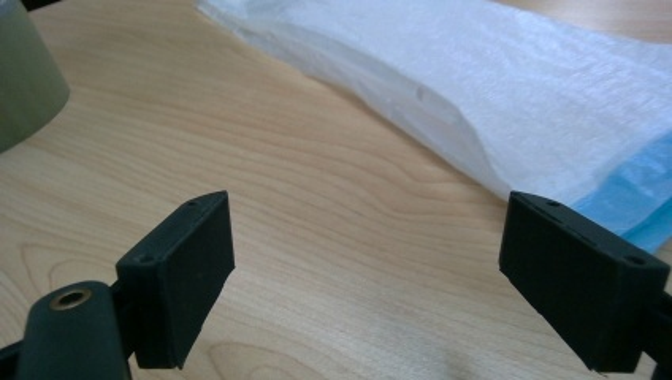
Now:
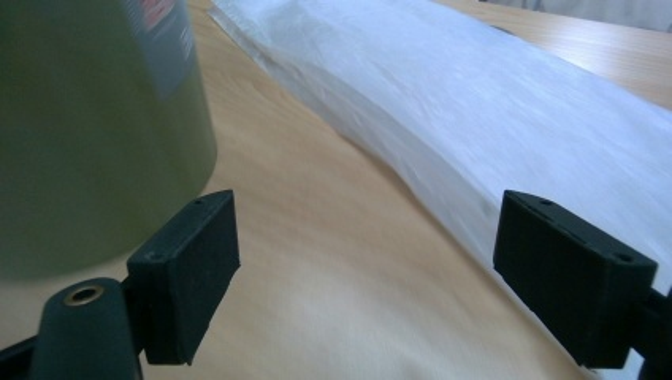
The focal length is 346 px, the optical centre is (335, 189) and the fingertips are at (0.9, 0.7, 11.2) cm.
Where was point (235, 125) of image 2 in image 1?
[216, 77]
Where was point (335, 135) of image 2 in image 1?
[302, 75]
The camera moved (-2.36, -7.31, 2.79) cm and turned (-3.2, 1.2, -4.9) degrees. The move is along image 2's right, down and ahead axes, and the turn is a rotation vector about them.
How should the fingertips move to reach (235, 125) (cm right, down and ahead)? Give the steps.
Match in image 1: (216, 77)
Lens distortion: small
With the camera's turn undone = (216, 77) rotated by (3.2, -1.2, 4.9) degrees = (216, 44)
Shift in y = 44 - 125 = -81 px
Pixels from centre = 44 - 189 = -145 px
Depth = (focal length · move down - pixels from centre · move ahead) / shift = (346 · (-7.31) - (-145) · 2.79) / (-81) = (-2529.26 - (-404.55)) / (-81) = -2124.71 / (-81) = 26.2 cm
Right of the camera = (x - centre x) · depth / focal length = (235 - 335) · 26.2 / 346 = -7.6 cm
Down from the camera = (y - centre y) · depth / focal length = (125 - 189) · 26.2 / 346 = -4.8 cm
Offset = (right, down, depth) - fingertips = (-7.6, -4.8, 26.2) - (0.9, 0.7, 11.2) = (-8.5, -5.5, 15.0) cm
Would closing now pinch that exact spot? no
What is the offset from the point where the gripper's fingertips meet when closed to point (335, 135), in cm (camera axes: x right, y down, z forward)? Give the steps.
Match in image 1: (302, 75)
Lens distortion: small
With the camera's turn undone = (302, 75) rotated by (3.2, -1.2, 4.9) degrees = (305, 50)
Shift in y = 50 - 135 = -85 px
Pixels from centre = 50 - 189 = -139 px
Depth = (focal length · move down - pixels from centre · move ahead) / shift = (346 · (-7.31) - (-139) · 2.79) / (-85) = (-2529.26 - (-387.81)) / (-85) = -2141.45 / (-85) = 25.2 cm
Right of the camera = (x - centre x) · depth / focal length = (335 - 335) · 25.2 / 346 = 0.0 cm
Down from the camera = (y - centre y) · depth / focal length = (135 - 189) · 25.2 / 346 = -3.9 cm
Offset = (right, down, depth) - fingertips = (0.0, -3.9, 25.2) - (0.9, 0.7, 11.2) = (-0.9, -4.6, 14.0) cm
Would closing now pinch that exact spot? no
